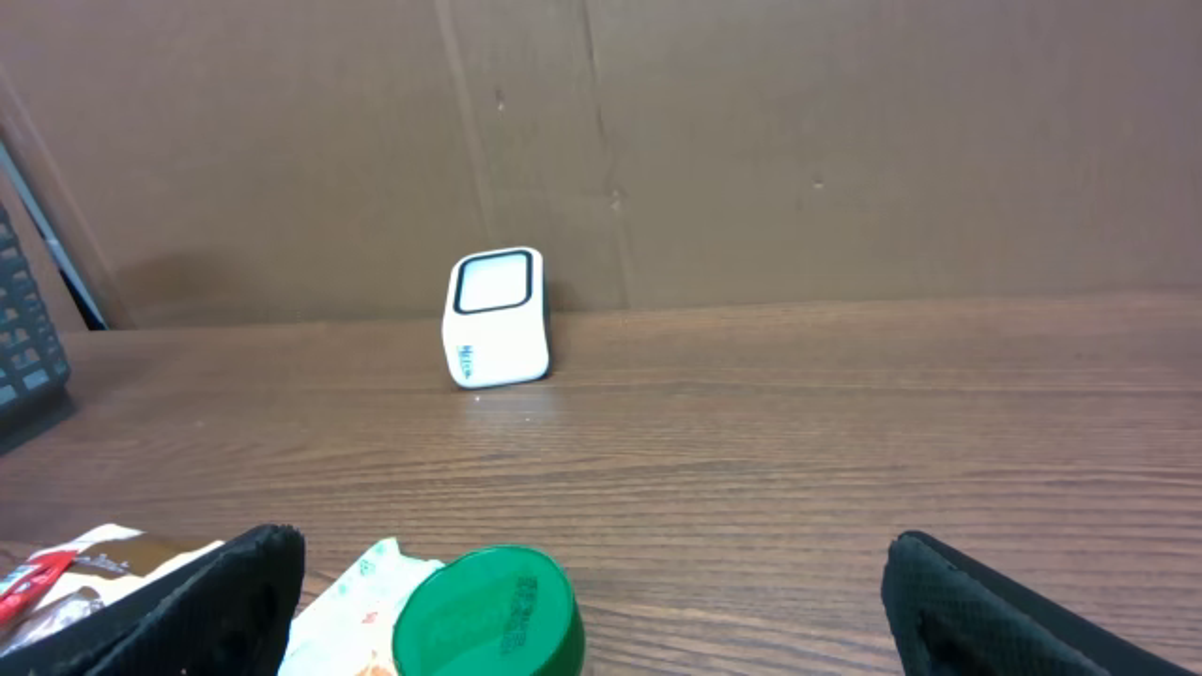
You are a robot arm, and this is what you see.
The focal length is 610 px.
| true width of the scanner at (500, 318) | 9 centimeters |
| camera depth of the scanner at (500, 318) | 52 centimeters |
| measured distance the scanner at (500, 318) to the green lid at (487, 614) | 33 centimeters |
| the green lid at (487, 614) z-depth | 21 centimeters |
